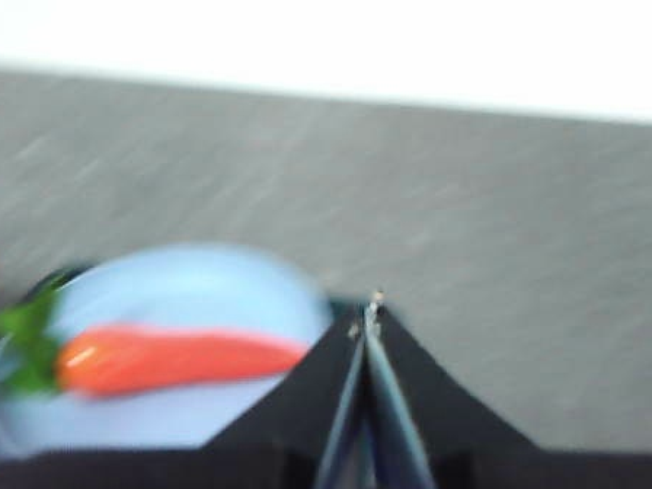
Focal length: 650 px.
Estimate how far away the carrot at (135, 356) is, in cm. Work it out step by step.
Actual size ≈ 13.2 cm
Opposite edges: (55, 366), (285, 340)
Size in pixels = √((285 - 55)² + (366 - 340)²) = 231 px
Depth = focal length × actual size / size in pixels = 650 × 13.2 / 231 = 37.1 cm
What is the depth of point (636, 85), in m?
0.740
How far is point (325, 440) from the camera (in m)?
0.081
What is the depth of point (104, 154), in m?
0.664
